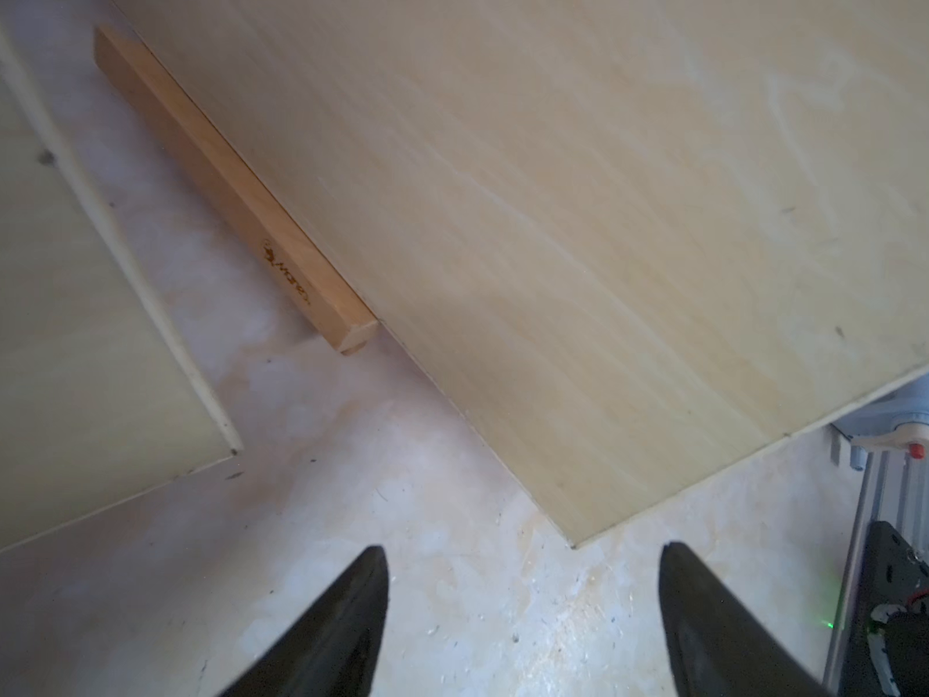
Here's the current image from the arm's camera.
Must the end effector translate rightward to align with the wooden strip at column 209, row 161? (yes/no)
No
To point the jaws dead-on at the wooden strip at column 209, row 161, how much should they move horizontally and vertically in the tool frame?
16.2 cm left; 7.6 cm up
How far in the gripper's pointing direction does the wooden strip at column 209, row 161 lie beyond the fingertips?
15.9 cm
